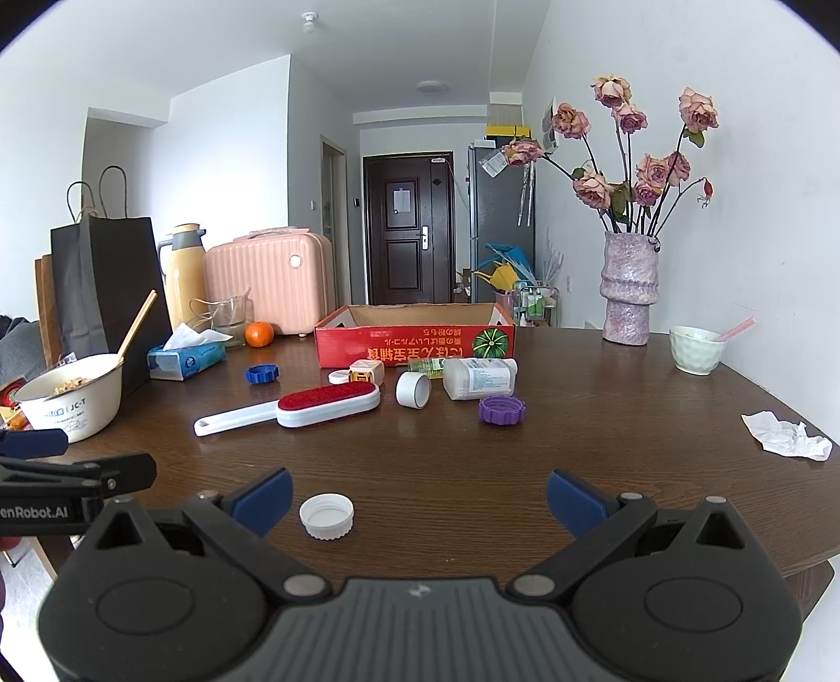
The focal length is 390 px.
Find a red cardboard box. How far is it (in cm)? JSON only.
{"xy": [395, 334], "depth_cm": 62.3}
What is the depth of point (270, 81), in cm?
238.8
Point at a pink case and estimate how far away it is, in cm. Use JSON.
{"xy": [287, 270], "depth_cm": 81.2}
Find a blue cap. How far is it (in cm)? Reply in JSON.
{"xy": [261, 372], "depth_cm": 58.2}
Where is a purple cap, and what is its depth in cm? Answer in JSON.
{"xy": [503, 411], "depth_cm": 43.0}
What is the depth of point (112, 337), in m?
0.504
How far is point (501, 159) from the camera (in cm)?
288.6
